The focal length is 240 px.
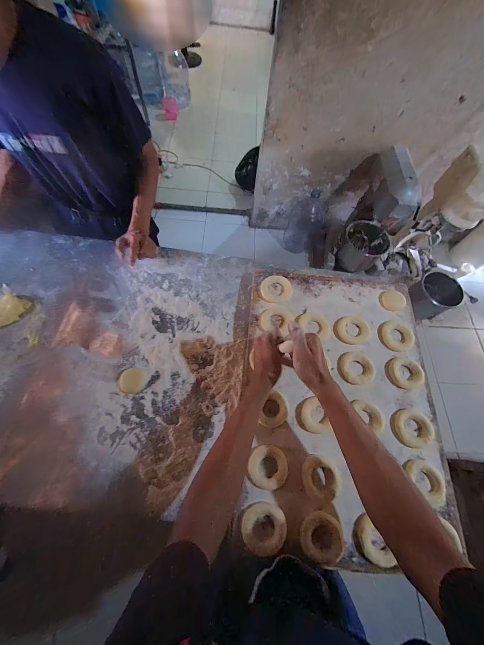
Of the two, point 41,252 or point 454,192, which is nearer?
point 41,252

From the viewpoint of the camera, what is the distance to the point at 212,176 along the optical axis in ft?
6.851

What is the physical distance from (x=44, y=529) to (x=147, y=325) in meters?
0.421

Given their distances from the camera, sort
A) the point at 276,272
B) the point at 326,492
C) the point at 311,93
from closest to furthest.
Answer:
1. the point at 326,492
2. the point at 276,272
3. the point at 311,93

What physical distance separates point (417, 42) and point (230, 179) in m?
1.323

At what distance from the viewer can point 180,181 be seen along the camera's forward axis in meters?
2.007

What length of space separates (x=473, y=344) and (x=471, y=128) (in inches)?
51.44

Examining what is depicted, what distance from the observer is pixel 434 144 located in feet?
4.546

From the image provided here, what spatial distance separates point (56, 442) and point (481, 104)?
2.257 metres

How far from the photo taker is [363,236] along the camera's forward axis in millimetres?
1552

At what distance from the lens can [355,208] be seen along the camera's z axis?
1.578m

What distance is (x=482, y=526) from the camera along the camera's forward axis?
1.200 meters

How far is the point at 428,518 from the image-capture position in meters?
0.318

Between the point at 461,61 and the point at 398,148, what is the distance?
0.384 m

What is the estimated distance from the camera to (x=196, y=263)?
0.687m

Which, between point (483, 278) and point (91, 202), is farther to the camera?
point (483, 278)

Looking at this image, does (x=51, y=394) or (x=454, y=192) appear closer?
(x=51, y=394)

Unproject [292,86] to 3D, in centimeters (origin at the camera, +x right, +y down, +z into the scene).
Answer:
(24.7, -115.8, 118.7)

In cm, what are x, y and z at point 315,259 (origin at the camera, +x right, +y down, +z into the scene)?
(55.2, -47.4, 181.3)

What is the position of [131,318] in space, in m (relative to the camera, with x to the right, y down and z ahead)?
(-0.280, -0.011, 0.616)

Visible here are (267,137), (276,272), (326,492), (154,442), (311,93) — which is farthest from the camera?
(267,137)

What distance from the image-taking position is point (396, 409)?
0.525 m

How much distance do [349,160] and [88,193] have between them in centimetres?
146.8
